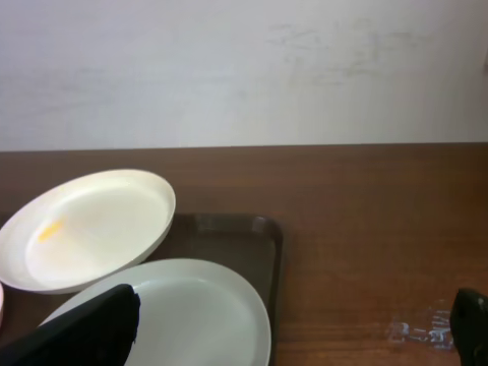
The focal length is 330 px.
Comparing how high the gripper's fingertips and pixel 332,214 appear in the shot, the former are lower.
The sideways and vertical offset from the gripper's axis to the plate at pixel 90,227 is 25 cm to the left and 15 cm down.
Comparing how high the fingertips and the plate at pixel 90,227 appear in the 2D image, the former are lower.
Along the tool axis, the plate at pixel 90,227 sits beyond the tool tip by 27 cm.
